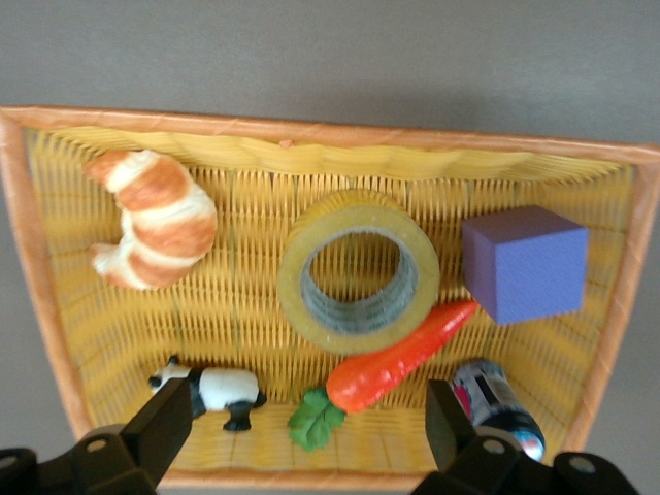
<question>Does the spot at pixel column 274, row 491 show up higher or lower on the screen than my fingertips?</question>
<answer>lower</answer>
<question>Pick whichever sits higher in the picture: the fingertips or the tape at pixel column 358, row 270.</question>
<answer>the tape at pixel column 358, row 270</answer>
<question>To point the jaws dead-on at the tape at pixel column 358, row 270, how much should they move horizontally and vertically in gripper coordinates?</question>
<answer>3.1 cm to the right, 3.2 cm up</answer>
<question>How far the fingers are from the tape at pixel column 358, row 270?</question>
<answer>17.3 cm</answer>
